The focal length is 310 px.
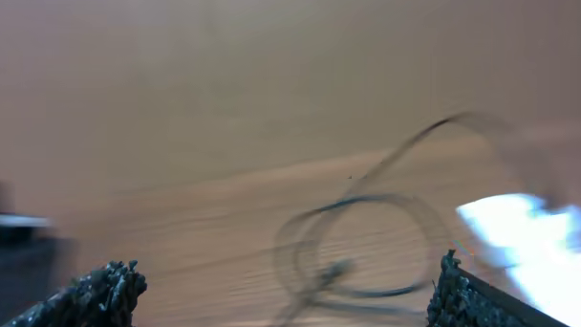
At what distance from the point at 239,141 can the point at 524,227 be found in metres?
0.50

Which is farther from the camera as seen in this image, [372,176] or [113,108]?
[113,108]

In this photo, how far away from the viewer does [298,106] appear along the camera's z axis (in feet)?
1.99

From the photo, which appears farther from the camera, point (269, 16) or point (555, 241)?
point (269, 16)

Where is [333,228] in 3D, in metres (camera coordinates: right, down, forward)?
(0.060, 0.088, 0.424)

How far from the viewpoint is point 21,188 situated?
76.5 centimetres

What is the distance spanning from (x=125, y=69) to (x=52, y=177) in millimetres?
358

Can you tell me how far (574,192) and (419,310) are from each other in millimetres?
264

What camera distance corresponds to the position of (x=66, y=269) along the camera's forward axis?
1.614ft

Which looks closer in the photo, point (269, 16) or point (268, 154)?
point (269, 16)

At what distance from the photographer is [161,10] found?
0.56m

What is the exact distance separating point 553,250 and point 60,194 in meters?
0.94

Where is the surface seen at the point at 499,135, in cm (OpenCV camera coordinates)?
(37.2, -5.0, 55.2)

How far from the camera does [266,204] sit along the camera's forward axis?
0.53m

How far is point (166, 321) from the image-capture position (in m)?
0.34

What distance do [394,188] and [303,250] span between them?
7.06 inches

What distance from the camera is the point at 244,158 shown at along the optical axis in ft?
2.18

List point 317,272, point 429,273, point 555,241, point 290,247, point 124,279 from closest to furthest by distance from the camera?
1. point 124,279
2. point 555,241
3. point 429,273
4. point 317,272
5. point 290,247

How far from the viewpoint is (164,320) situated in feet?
1.13

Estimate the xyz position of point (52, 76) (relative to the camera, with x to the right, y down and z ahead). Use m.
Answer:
(-0.495, -0.182, 0.635)

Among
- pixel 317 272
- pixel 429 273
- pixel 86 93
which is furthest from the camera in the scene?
pixel 86 93

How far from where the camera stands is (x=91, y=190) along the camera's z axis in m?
0.74

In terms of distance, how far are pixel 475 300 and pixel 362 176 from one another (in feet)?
1.53
